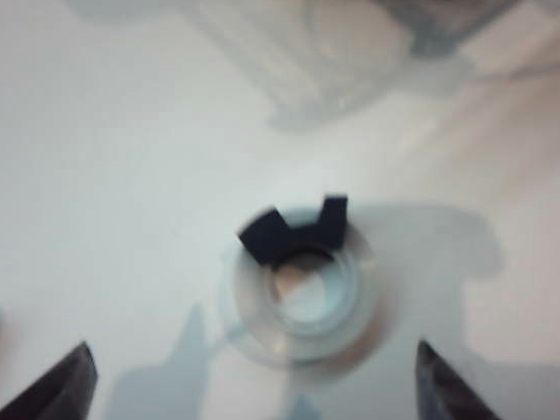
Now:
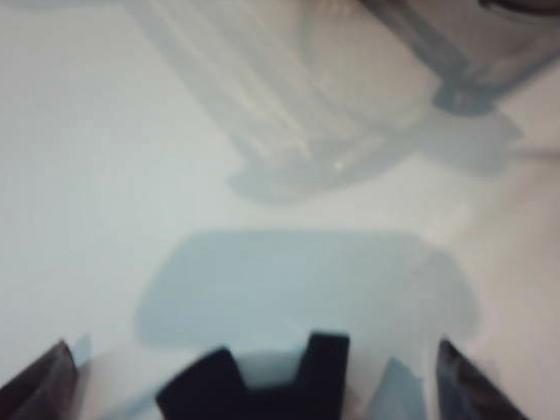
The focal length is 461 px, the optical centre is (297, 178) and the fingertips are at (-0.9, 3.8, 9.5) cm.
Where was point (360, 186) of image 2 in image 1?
[357, 114]
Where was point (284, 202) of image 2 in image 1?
[304, 130]
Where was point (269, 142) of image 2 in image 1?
[290, 93]
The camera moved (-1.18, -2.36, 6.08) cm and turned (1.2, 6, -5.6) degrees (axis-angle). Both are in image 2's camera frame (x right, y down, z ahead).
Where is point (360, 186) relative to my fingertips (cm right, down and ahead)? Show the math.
In image 1: (357, 114)
Lens distortion: small
Corrected for the turn = (357, 114) rotated by (-1.2, -6, 5.6) degrees = (314, 128)
Disparity in y = 128 - 186 = -58 px
Pixels from centre = 128 - 178 = -50 px
Depth = (focal length × move down - pixels from centre × move ahead) / disparity = (461 × (-2.36) - (-50) × 6.08) / (-58) = (-1087.96 - (-304)) / (-58) = -783.96 / (-58) = 13.5 cm
Right of the camera = (x - centre x) × depth / focal length = (360 - 297) × 13.5 / 461 = 1.8 cm
Down from the camera = (y - centre y) × depth / focal length = (186 - 178) × 13.5 / 461 = 0.2 cm
Offset = (right, down, depth) - fingertips = (1.8, 0.2, 13.5) - (-0.9, 3.8, 9.5) = (2.7, -3.6, 4.0) cm
Is that point where the fingertips would close? no
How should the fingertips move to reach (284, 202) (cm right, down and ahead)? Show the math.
In image 1: (304, 130)
Lens distortion: small
Corrected for the turn = (304, 130) rotated by (-1.2, -6, 5.6) degrees = (260, 138)
Disparity in y = 138 - 202 = -64 px
Pixels from centre = 138 - 178 = -40 px
Depth = (focal length × move down - pixels from centre × move ahead) / disparity = (461 × (-2.36) - (-40) × 6.08) / (-64) = (-1087.96 - (-243.2)) / (-64) = -844.76 / (-64) = 13.2 cm
Right of the camera = (x - centre x) × depth / focal length = (284 - 297) × 13.2 / 461 = -0.4 cm
Down from the camera = (y - centre y) × depth / focal length = (202 - 178) × 13.2 / 461 = 0.7 cm
Offset = (right, down, depth) - fingertips = (-0.4, 0.7, 13.2) - (-0.9, 3.8, 9.5) = (0.5, -3.1, 3.7) cm
Is that point where the fingertips would close? no
